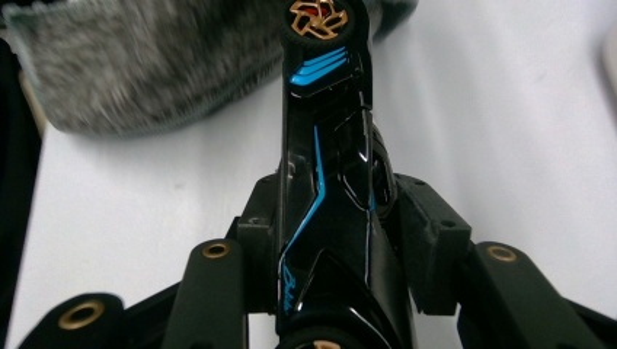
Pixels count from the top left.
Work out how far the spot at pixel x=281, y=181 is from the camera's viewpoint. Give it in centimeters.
8.1 centimeters
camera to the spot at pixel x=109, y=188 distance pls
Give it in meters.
0.147 meters
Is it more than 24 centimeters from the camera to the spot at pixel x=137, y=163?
Nope
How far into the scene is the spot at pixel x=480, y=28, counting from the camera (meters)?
0.187 meters
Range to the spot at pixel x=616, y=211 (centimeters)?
14.8 centimeters
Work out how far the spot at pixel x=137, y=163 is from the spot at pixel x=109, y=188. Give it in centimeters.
1.6 centimeters
